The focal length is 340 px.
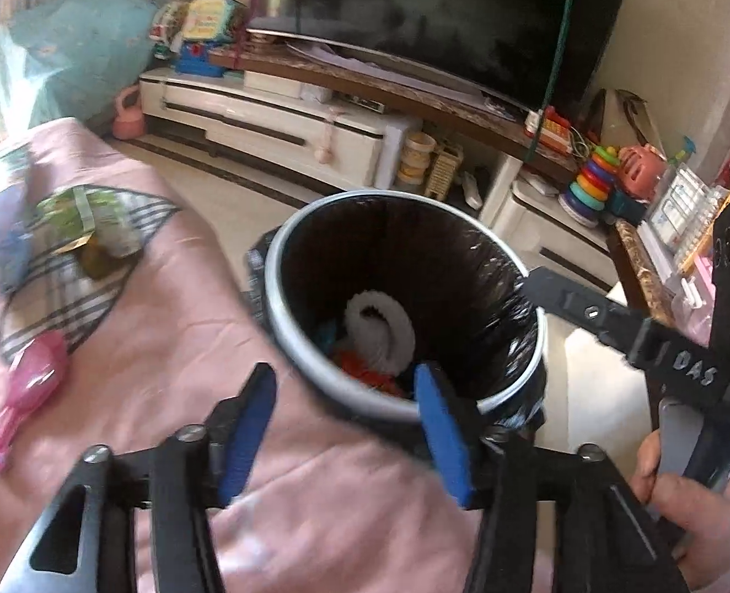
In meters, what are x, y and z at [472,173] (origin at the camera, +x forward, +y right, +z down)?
(1.181, 0.412, -0.458)

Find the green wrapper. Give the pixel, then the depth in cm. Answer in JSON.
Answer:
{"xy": [101, 232], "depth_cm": 18.3}

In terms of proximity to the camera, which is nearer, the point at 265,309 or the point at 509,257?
the point at 265,309

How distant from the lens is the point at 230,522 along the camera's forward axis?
0.421ft

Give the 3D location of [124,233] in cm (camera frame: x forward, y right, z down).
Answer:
(21.3, -18.6, -4.8)

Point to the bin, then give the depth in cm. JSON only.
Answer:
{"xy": [492, 404], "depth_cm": 17.7}

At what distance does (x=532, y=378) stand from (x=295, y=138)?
104.1 centimetres

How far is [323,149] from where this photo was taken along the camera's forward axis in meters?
0.992

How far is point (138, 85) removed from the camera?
3.464 ft

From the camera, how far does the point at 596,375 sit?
2.010 feet

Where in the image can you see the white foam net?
[382, 329]

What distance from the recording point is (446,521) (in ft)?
0.490

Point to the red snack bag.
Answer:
(365, 376)

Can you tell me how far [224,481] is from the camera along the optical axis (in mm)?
63

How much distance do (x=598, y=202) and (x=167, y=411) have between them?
1038 mm

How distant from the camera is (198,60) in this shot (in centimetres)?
98.4

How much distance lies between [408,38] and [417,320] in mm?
982

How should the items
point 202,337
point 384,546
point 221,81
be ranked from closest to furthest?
1. point 384,546
2. point 202,337
3. point 221,81

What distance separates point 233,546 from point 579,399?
0.765 meters

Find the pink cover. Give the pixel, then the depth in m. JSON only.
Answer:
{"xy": [183, 362], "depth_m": 0.174}

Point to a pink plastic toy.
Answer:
[26,382]

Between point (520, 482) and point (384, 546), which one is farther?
point (384, 546)

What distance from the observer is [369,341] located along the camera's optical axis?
12.39 inches
